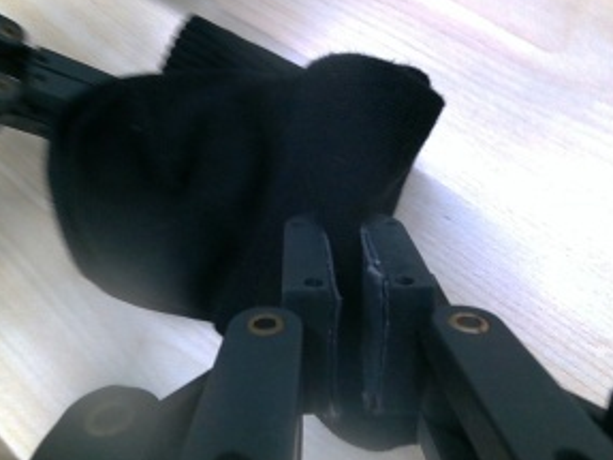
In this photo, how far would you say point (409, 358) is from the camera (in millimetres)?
75

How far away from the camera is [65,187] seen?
0.412 ft

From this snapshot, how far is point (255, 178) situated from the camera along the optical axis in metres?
0.123

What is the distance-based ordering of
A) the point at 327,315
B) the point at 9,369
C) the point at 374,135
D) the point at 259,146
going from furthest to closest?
the point at 9,369 → the point at 259,146 → the point at 374,135 → the point at 327,315

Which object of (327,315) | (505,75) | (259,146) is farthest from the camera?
(505,75)

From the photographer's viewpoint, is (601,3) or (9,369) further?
(9,369)

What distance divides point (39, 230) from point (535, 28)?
199 millimetres

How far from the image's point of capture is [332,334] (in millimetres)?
75

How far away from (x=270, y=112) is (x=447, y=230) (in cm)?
6.9

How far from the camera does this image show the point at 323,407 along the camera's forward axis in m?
0.079

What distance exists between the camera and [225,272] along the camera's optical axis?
13.0 centimetres

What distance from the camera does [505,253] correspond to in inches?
5.71

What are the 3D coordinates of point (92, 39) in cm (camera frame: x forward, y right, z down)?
(19.1, -8.9, -8.0)

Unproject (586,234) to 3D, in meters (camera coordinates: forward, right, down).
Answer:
(0.140, 0.084, 0.001)

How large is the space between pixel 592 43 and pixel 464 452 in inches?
5.33

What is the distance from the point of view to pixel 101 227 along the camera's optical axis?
132mm

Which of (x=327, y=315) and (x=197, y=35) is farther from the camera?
(x=197, y=35)

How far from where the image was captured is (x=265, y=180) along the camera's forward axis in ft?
0.398

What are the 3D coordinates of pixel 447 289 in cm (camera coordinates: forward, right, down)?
(14.9, 4.5, 1.9)

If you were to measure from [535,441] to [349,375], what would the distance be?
0.048m

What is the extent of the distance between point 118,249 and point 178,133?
0.124ft

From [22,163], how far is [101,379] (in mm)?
97
